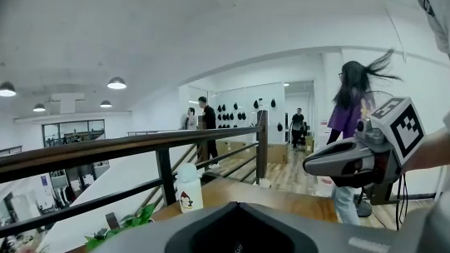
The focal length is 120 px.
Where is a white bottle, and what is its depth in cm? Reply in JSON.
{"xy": [189, 187], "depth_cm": 38.4}
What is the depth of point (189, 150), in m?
2.403
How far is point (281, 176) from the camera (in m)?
2.445
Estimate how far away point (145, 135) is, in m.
0.475
